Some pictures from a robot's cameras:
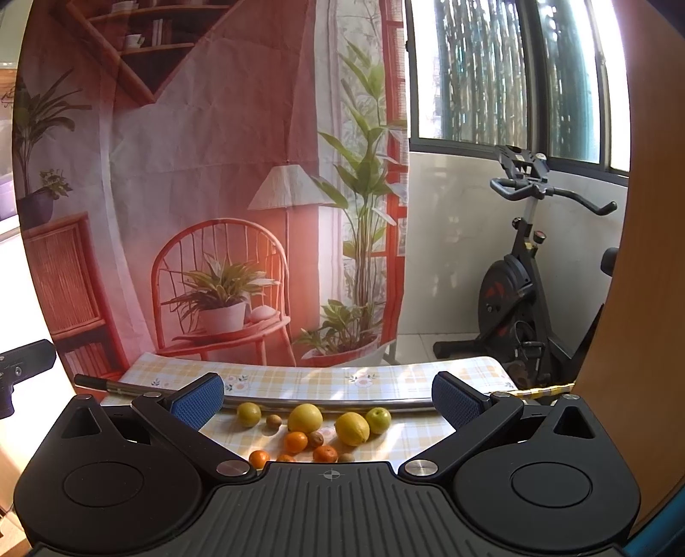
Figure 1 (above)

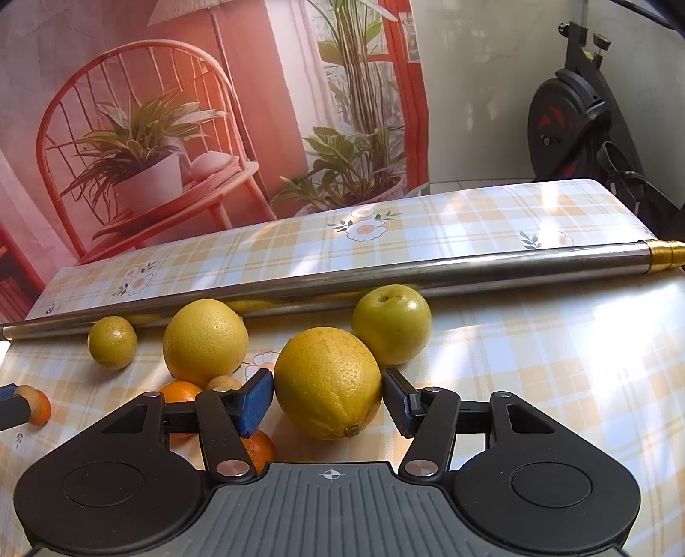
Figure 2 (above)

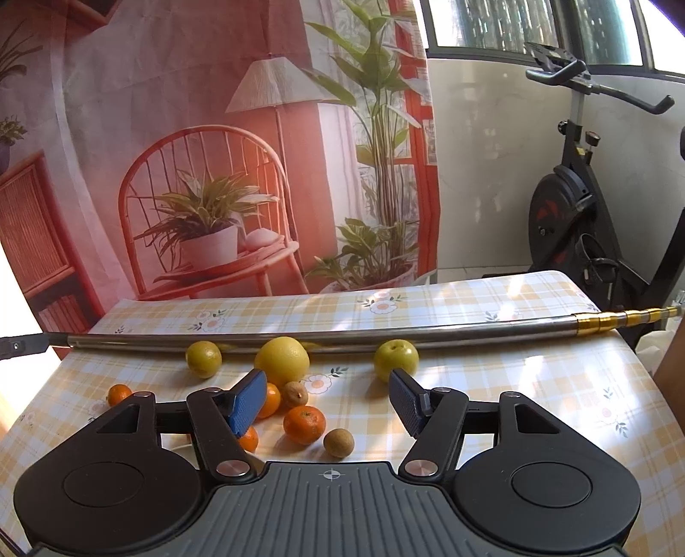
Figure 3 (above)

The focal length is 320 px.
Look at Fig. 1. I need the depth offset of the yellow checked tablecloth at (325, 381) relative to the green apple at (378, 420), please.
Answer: 16.1 cm.
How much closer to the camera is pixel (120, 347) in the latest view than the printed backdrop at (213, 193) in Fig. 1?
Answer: 30.9 cm.
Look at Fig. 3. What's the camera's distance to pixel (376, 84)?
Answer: 69.9 cm.
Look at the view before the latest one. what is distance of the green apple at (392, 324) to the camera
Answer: 16.8 cm.
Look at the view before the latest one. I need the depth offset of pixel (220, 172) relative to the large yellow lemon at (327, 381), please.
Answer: 45.3 cm.
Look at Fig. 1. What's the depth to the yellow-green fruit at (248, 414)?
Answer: 53.4 cm.
